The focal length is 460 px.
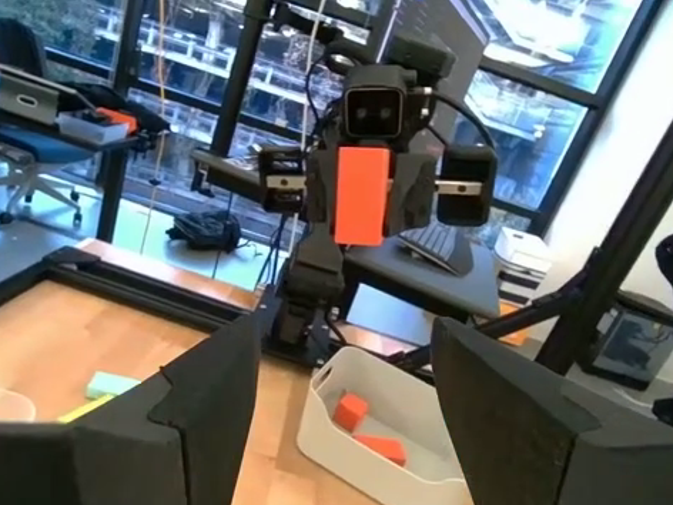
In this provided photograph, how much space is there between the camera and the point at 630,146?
2.845 m

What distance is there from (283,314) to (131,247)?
2.291 metres

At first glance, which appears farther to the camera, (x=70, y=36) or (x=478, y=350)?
(x=70, y=36)

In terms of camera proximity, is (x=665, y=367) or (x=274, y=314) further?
(x=665, y=367)

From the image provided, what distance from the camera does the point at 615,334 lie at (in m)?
3.131

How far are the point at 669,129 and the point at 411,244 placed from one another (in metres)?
0.636

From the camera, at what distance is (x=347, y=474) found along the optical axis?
49.4 centimetres

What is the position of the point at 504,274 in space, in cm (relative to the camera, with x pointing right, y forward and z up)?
(112.9, 320.5, -15.1)

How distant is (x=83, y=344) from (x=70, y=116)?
159.2 centimetres

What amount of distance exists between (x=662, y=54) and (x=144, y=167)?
10.716ft

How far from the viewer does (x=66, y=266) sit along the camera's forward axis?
66.8 centimetres

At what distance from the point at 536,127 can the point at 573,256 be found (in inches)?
35.90

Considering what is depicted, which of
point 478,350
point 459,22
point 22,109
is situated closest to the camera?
point 478,350

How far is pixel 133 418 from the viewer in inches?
2.30

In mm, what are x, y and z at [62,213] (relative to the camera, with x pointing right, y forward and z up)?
(-1804, 2902, 258)

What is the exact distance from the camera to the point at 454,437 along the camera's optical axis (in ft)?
0.304

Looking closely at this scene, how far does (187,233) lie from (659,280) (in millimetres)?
3070

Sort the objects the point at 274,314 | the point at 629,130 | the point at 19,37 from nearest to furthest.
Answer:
the point at 274,314, the point at 19,37, the point at 629,130

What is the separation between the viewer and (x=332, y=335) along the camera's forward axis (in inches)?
29.84

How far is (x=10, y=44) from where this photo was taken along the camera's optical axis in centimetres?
251.9

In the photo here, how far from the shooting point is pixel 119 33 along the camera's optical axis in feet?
10.362

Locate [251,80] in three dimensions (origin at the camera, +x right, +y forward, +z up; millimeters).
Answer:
(-600, 3212, 1207)

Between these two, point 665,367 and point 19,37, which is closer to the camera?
point 19,37
